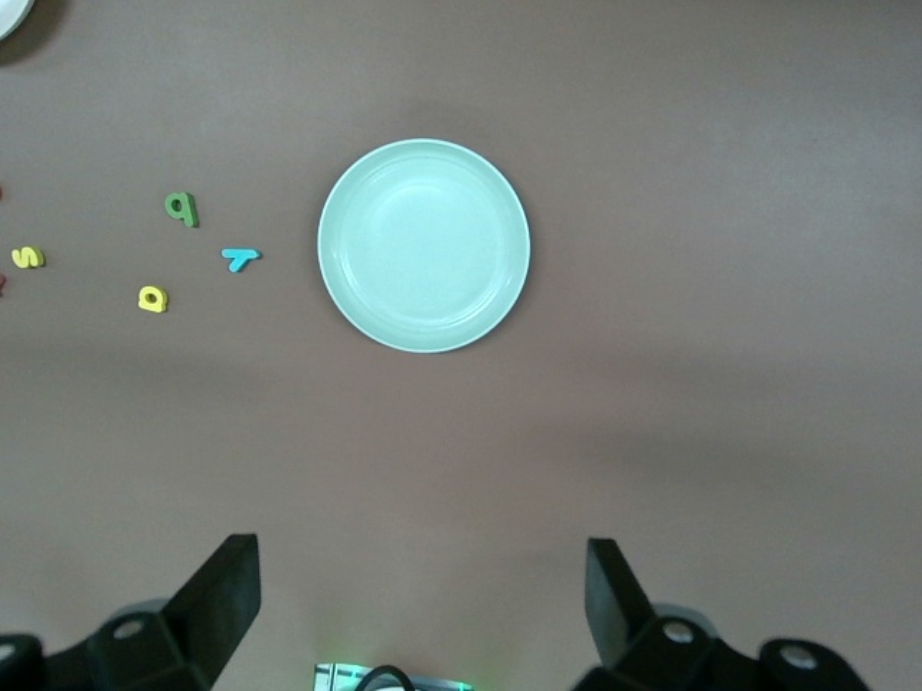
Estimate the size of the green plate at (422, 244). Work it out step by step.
Actual size ≈ 20.1 cm
Edges: (423, 138), (423, 353)
Apparent size = 353 − 138 = 215 px
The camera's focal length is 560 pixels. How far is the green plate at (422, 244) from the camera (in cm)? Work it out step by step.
Distance = focal length × actual size / apparent size = 560 × 20.1 / 215 = 52.4 cm
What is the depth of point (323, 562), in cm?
63.8
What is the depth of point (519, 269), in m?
0.531
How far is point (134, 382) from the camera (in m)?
0.591
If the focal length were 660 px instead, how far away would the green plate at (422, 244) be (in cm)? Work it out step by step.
Distance = focal length × actual size / apparent size = 660 × 20.1 / 215 = 61.7 cm
